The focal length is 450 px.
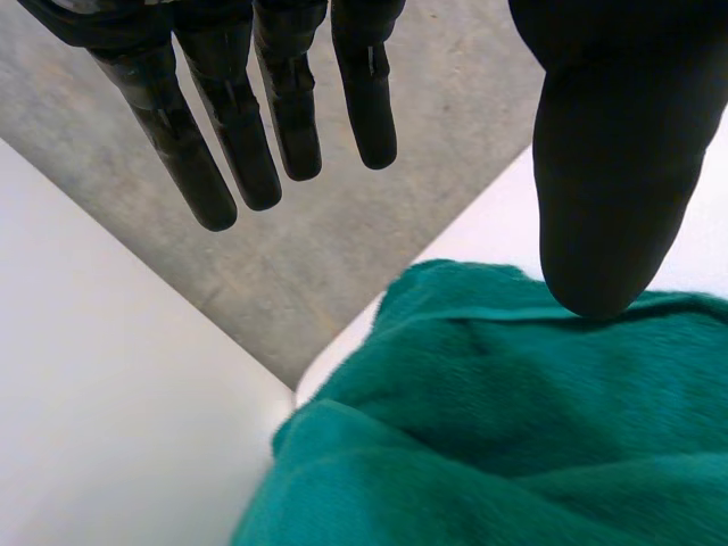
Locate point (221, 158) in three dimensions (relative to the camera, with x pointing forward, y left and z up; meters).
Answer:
(0.474, 0.153, 0.126)

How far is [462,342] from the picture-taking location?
232 mm

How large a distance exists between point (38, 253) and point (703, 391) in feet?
1.420

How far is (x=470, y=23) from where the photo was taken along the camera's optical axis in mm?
493

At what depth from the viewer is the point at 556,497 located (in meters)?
0.150

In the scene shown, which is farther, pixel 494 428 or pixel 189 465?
pixel 189 465

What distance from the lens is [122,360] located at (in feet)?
1.136

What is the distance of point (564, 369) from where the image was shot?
189mm

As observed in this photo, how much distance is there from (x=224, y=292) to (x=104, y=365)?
18.3 cm

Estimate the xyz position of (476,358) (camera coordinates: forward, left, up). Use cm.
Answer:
(21.9, -5.4, -4.0)

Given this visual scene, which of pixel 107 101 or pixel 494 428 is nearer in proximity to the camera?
pixel 494 428

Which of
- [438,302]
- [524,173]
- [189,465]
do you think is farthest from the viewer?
[524,173]

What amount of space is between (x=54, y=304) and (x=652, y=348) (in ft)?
1.241

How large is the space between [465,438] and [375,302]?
33.2 cm

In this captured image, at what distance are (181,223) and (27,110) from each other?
17.5 cm

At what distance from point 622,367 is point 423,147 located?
384 millimetres

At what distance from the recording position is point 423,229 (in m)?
0.528

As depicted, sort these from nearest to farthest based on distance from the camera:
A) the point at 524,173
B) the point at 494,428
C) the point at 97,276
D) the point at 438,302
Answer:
the point at 494,428, the point at 438,302, the point at 97,276, the point at 524,173

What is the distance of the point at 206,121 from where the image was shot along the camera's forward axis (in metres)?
0.461

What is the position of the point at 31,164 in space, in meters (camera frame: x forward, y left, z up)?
(0.430, 0.325, 0.110)

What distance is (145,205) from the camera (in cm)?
46.7

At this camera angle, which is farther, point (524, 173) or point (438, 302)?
point (524, 173)

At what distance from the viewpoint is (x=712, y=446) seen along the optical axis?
0.141 m
